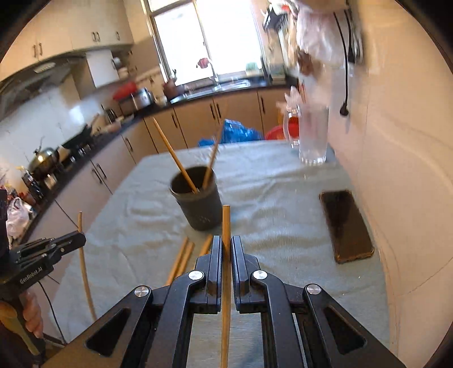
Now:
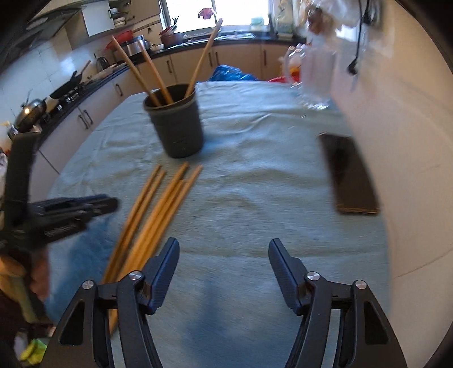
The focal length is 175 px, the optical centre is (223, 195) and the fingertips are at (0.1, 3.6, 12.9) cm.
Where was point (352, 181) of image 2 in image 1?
[349, 231]
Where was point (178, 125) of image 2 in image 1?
[202, 207]
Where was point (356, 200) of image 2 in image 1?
[352, 247]
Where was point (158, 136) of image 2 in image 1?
[182, 211]
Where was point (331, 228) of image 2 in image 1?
[332, 276]
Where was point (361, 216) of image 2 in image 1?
[358, 261]
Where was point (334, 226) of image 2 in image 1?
[335, 274]
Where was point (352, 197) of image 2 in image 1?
[349, 245]
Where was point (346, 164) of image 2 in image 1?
[345, 218]
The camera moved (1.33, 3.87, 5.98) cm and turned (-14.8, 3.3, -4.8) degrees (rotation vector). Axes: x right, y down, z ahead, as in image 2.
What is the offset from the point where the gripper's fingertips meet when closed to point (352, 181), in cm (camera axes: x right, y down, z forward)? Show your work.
Same point in image 1: (349, 231)
Lens distortion: too large to triangulate
Estimated depth ≈ 20.4 cm
Right of the camera ≈ 18.9 cm
Down from the camera ≈ -2.1 cm
Offset = (right, down, depth) - fingertips = (18.9, -2.1, 20.4) - (0.1, 3.6, 12.9) = (18.8, -5.7, 7.5) cm
Between the fingers? no
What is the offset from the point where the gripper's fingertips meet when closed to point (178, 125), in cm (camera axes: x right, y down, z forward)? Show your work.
Same point in image 1: (202, 207)
Lens distortion: too large to triangulate
Estimated depth ≈ 22.2 cm
Right of the camera ≈ -6.2 cm
Down from the camera ≈ -9.7 cm
Offset = (right, down, depth) - fingertips = (-6.2, -9.7, 22.2) - (0.1, 3.6, 12.9) = (-6.3, -13.3, 9.3) cm
Between the fingers? no
